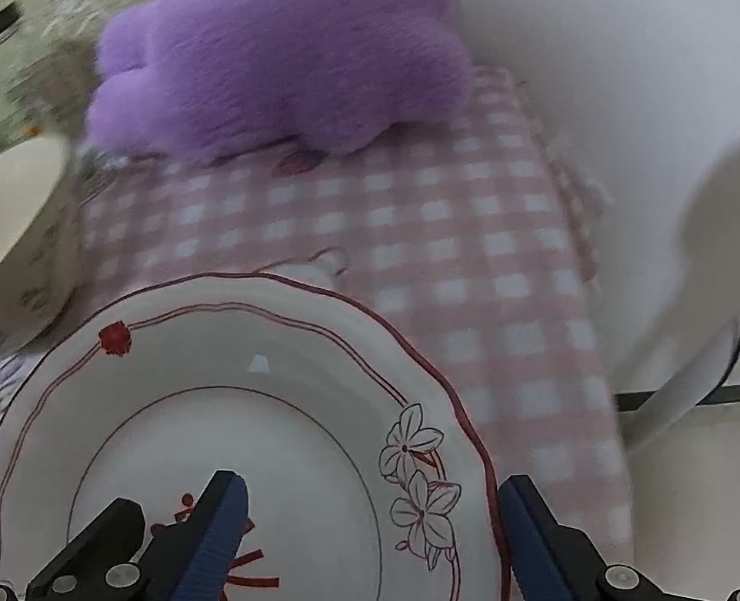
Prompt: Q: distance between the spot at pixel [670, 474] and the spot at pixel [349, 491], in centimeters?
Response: Approximately 92.3 cm.

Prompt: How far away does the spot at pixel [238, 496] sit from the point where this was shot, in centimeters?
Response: Approximately 10.5 cm.

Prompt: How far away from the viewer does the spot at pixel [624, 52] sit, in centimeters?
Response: Approximately 27.8 cm.

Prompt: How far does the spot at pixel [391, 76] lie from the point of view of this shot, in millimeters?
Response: Approximately 212 mm.

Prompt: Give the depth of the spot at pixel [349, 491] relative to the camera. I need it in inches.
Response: Approximately 5.3 in.

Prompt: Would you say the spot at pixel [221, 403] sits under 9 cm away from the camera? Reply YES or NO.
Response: NO.

